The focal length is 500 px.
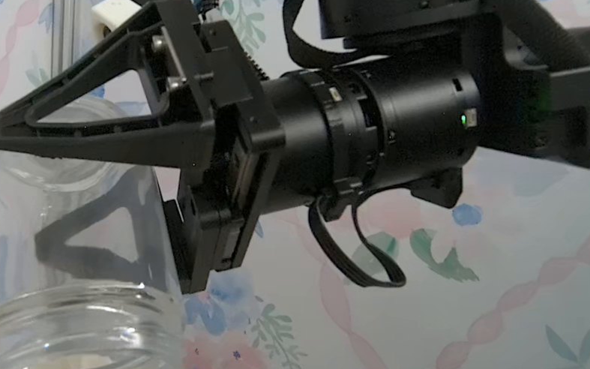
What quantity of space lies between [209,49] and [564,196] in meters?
0.615

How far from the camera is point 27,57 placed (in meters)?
0.689

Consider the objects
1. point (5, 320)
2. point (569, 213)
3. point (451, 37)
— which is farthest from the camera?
point (569, 213)

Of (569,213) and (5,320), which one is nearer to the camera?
(5,320)

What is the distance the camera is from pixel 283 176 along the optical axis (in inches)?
8.63

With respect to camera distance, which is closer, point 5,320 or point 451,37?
point 5,320

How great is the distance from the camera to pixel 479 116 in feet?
0.827

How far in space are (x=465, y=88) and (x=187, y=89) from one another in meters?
0.130

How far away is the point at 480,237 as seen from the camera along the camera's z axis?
2.397 feet

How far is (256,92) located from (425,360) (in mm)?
648

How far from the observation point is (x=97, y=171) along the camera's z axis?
186mm

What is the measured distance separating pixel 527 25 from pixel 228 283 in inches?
24.00

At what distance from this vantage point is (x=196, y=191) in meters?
0.217

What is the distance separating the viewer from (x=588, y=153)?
261mm

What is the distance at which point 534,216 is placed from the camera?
71.9cm

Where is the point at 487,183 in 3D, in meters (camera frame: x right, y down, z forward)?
(0.212, -0.004, 0.718)

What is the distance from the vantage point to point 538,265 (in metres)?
0.729

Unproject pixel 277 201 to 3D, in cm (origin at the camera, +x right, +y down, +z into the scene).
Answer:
(-1.0, 0.7, 23.0)

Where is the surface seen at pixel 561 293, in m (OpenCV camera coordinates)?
(0.286, 0.115, 0.732)

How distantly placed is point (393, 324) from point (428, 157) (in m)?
0.554

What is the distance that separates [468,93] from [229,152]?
4.18 inches

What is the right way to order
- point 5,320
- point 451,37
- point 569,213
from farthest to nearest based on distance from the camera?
1. point 569,213
2. point 451,37
3. point 5,320
